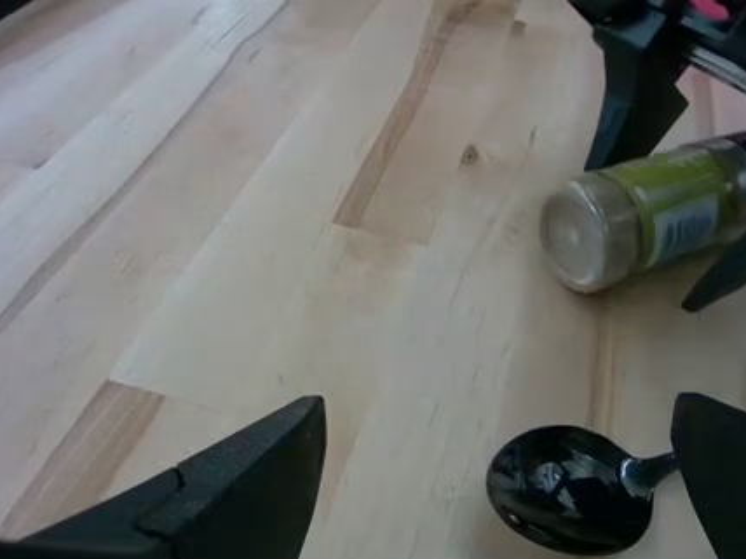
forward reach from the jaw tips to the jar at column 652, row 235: 11 cm
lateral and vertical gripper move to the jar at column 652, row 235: Right: 6 cm, up: 1 cm
